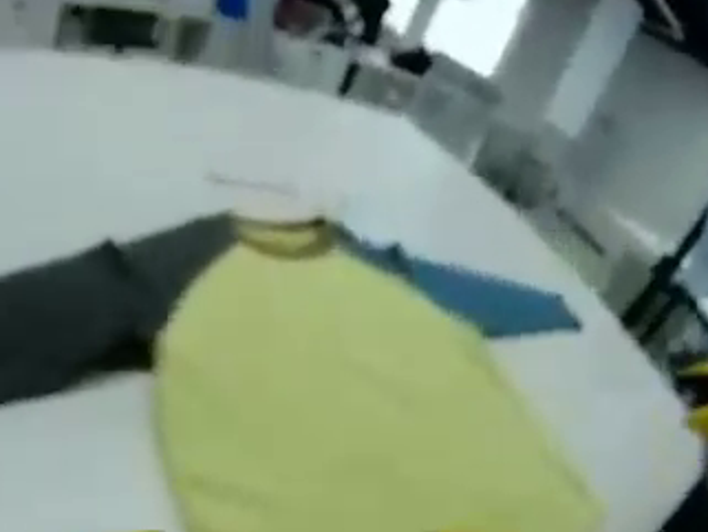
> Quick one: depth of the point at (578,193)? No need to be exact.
499 centimetres
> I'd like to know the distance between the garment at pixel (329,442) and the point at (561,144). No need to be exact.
419 centimetres
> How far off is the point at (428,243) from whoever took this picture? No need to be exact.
68 centimetres
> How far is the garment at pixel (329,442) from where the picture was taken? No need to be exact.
31 centimetres
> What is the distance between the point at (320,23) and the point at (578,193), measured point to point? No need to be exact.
368 centimetres
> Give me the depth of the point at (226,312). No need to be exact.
37 centimetres
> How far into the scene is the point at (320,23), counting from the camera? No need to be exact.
266 centimetres
